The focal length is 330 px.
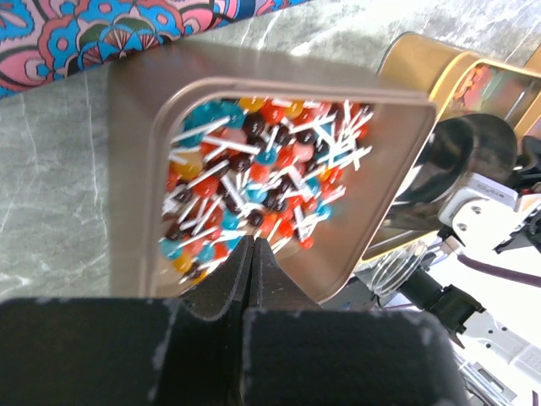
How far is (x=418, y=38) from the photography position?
225 millimetres

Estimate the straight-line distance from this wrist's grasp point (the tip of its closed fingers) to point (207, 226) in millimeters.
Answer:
76

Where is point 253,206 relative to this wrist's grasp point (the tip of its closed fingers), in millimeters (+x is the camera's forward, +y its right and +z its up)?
(83, -5, 17)

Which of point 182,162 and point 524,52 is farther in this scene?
point 524,52

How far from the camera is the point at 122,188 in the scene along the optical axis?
0.15m

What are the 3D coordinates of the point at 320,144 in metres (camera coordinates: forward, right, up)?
(0.232, 0.036, 0.043)

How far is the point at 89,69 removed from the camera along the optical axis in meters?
0.13

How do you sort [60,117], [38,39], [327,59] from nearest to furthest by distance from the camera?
1. [38,39]
2. [60,117]
3. [327,59]

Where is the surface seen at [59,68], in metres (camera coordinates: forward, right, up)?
(0.117, -0.075, 0.049)

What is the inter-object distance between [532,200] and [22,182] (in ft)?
1.06

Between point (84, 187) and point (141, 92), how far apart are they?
0.238 ft

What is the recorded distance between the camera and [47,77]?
11.7 cm

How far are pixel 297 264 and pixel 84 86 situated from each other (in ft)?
0.74

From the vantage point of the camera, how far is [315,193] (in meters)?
0.27

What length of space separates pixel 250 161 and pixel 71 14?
0.12 m

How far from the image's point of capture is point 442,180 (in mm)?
297

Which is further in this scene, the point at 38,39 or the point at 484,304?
the point at 484,304

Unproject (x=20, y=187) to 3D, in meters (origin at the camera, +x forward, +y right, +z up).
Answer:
(0.145, -0.110, 0.008)

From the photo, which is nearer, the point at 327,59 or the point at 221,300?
the point at 221,300

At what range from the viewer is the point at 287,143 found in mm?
212

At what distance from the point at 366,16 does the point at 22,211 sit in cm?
21.9

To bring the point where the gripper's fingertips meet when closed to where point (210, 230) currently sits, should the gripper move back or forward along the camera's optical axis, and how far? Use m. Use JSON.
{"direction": "forward", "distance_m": 0.071}

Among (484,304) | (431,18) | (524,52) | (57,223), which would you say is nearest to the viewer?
(57,223)

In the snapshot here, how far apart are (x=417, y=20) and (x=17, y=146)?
25.6 cm

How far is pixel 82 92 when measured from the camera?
0.452 ft

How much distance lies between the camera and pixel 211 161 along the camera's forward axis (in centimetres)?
19.0

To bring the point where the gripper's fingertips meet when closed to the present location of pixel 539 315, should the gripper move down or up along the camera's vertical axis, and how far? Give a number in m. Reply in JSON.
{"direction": "down", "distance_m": 0.231}
